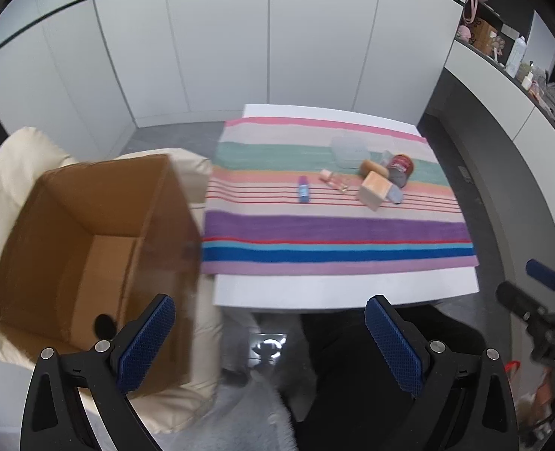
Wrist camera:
Straight-line distance, the surface at (218, 90) to the surface at (372, 134): 91.2 cm.
Of the two, the surface at (372, 134) and the surface at (289, 343), the one nearest the camera is the surface at (372, 134).
From the viewpoint of this photo, the surface at (207, 214) is 39.2 cm away.
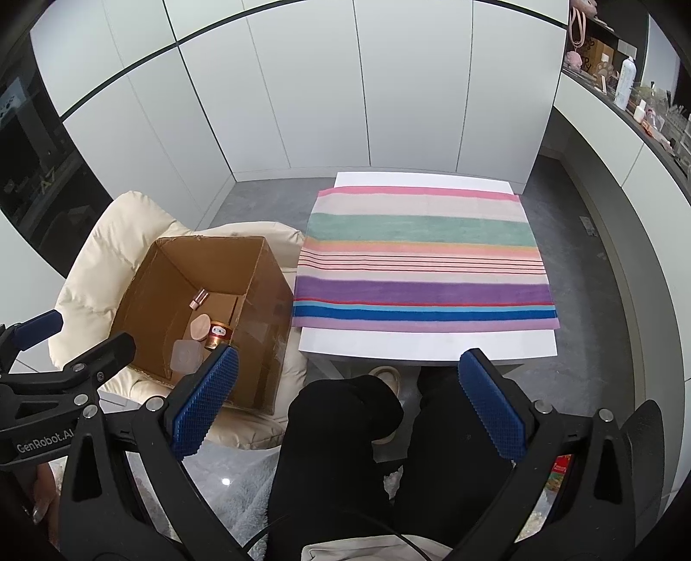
Straight-line distance, the surface at (509, 210) to the surface at (212, 311): 83.3 cm.
Of the two, the surface at (191, 407) and the surface at (359, 166), the one nearest the camera is the surface at (191, 407).
From the viewpoint of this photo, the surface at (308, 401) is 39.3 cm away.
